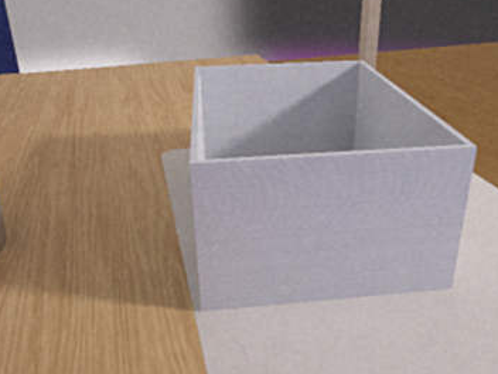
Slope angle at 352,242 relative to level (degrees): 90
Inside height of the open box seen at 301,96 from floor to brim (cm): 12
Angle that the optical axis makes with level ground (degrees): 28
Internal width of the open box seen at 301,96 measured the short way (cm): 19
